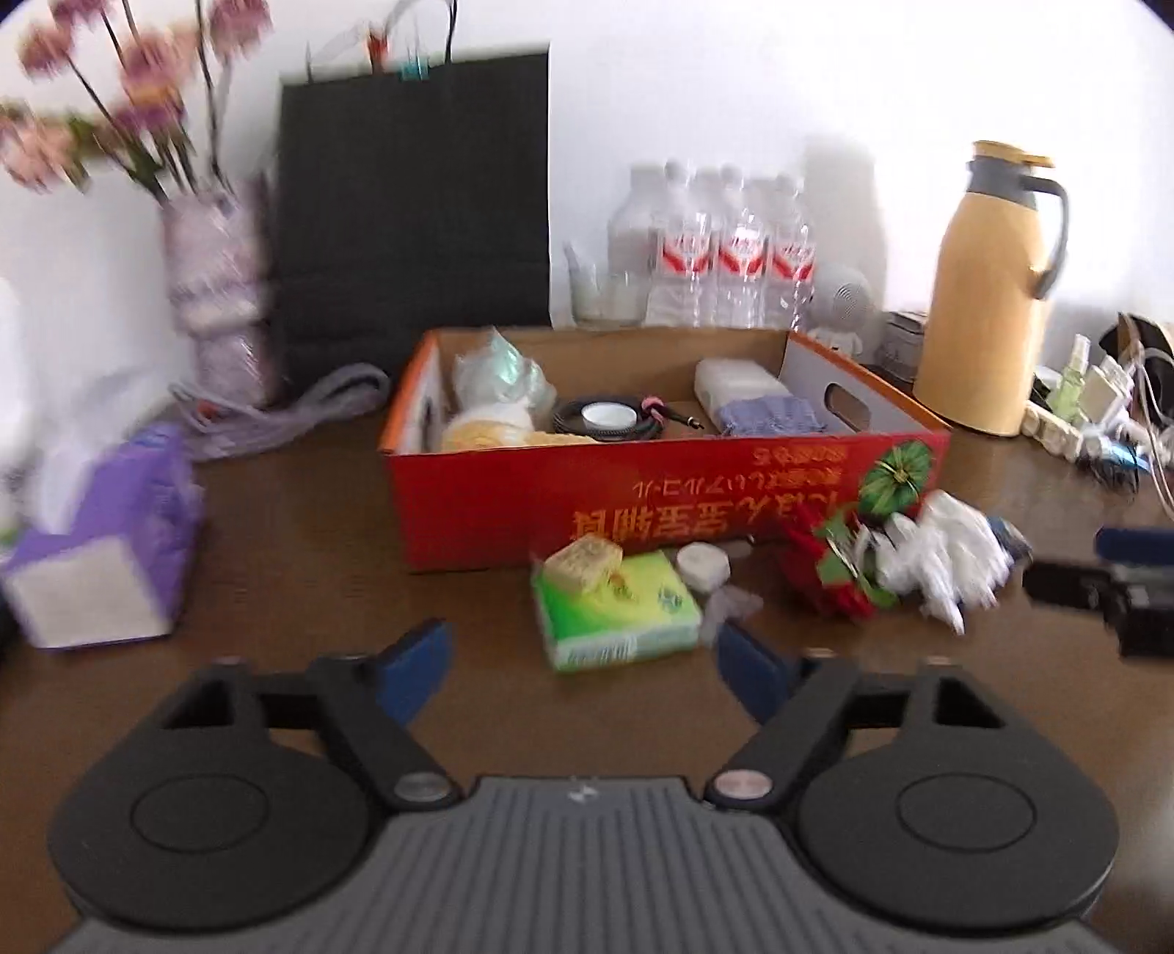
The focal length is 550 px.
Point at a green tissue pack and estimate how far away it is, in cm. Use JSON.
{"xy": [616, 612], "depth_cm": 23.2}
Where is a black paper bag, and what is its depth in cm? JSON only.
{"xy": [411, 199], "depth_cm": 41.1}
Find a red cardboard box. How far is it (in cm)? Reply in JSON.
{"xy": [661, 508], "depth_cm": 27.8}
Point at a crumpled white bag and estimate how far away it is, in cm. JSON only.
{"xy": [939, 556], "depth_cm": 24.2}
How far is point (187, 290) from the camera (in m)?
0.398
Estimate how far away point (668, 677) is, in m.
0.223
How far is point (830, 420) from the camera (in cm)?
42.1
